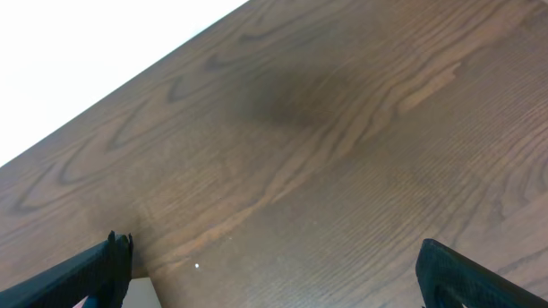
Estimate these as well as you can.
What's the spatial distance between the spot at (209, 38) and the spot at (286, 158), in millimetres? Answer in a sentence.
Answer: The vector from the spot at (209, 38) to the spot at (286, 158) has a length of 284 mm.
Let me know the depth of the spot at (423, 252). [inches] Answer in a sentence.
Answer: The z-distance from the camera to the spot at (423, 252) is 3.7 in.
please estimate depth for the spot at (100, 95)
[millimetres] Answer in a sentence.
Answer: The range from the camera to the spot at (100, 95) is 543 mm.
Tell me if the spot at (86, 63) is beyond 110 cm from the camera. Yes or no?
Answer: no
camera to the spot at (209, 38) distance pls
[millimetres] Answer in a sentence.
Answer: Seen from the camera, the spot at (209, 38) lies at a depth of 542 mm.
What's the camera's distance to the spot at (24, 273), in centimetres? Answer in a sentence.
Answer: The range from the camera to the spot at (24, 273) is 45.9 cm.
